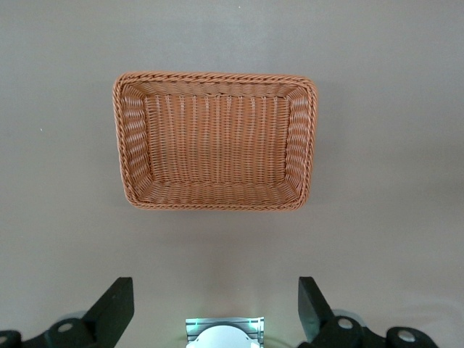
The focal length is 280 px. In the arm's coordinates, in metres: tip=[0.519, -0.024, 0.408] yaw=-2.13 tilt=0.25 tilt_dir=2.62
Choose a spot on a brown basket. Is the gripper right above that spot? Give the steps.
Brown basket: pixel (210, 141)
Where the gripper would land: (226, 139)
Offset right in the picture ~ -0.030 m
Offset up in the picture ~ -0.002 m
Picture right, in the arm's axes = (cos(yaw), sin(yaw)) = (cos(-2.13), sin(-2.13)) = (-0.531, -0.848)
Picture up, in the arm's axes = (-sin(yaw), cos(yaw)) = (0.848, -0.531)
Move = offset right * picture right + offset up * picture up = -0.030 * (-0.531, -0.848) + (-0.002) * (0.848, -0.531) = (0.014, 0.027) m
New position = tip + move = (0.519, -0.024) + (0.014, 0.027) = (0.533, 0.003) m
Length of the move = sqrt(0.014**2 + 0.027**2) = 0.030 m
Lined up (within 0.02 m)? 0.030 >= 0.02, so no
